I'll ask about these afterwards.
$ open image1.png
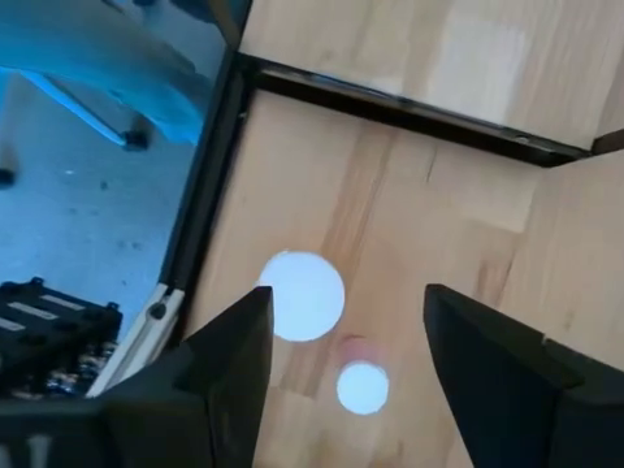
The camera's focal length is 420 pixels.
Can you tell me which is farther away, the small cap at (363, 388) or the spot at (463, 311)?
small cap at (363, 388)

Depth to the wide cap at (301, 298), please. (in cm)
21.4

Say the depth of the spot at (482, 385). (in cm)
7.8

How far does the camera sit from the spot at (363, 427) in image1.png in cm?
28.1

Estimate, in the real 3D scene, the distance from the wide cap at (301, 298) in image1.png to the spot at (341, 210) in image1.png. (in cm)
8.4

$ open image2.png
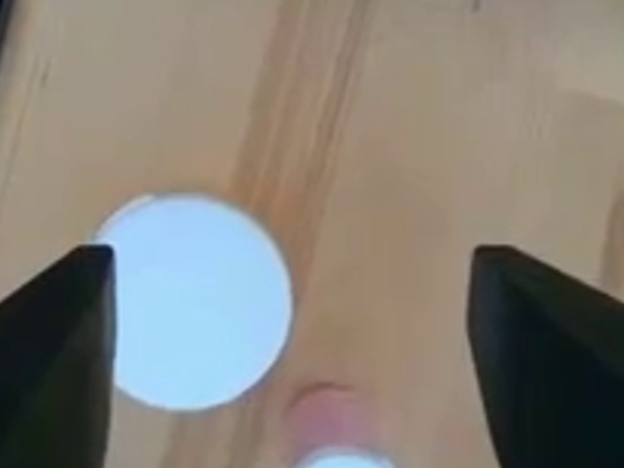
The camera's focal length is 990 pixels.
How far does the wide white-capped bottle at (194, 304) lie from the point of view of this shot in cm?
21.1

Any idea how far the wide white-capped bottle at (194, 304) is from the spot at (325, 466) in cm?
4.5

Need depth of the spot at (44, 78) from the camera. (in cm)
27.2

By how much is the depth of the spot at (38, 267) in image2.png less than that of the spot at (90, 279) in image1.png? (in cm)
85.8

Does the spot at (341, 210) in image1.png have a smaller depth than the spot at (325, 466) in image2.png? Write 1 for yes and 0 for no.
0

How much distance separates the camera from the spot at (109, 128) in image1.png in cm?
107.1

